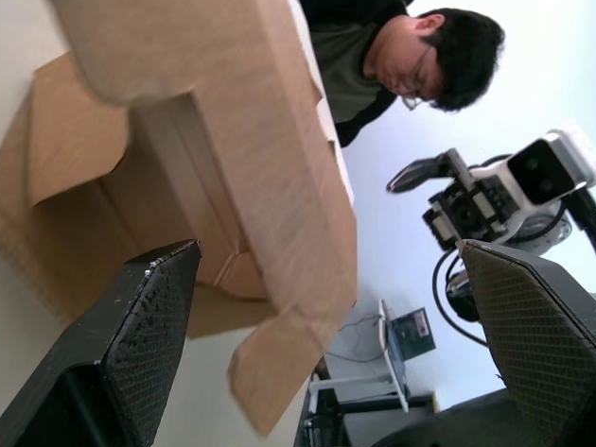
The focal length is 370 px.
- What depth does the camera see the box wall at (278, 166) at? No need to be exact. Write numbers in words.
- four inches
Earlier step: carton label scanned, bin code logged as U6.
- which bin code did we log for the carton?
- Bin code U6
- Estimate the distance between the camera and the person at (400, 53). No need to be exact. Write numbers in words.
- thirty-five inches
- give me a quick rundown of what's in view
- An open, empty-looking cardboard box sits on a pale surface between two dark gripper fingers. A person with dark hair and glasses is looking down behind it, and another robot arm with a gripper is on the right. A chair-like frame and a dark screen-like panel are in the background.
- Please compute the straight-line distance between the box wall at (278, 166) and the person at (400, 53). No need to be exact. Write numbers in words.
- thirty-six inches
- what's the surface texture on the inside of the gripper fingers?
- The dark finger pads have a fine, grid-like texture.
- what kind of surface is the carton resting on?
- It's on a plain, pale tabletop-like surface.
